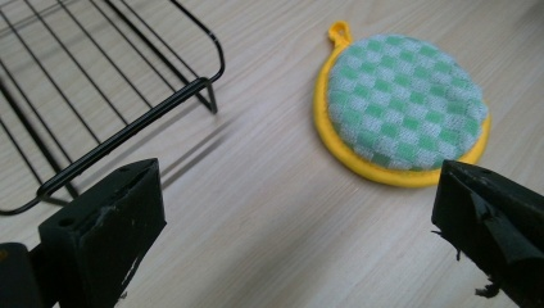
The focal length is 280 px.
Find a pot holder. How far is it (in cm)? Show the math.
Location: (403, 111)
Endpoints: (315, 91), (488, 132)
Apparent size = sqrt((488 - 315)^2 + (132 - 91)^2) = 178 px
Physical size: about 12.0 cm
Depth = focal length * physical size / apparent size = 280 * 12.0 / 178 = 18.9 cm
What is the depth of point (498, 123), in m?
0.21
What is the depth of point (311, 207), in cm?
18.3
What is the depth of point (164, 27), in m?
0.24
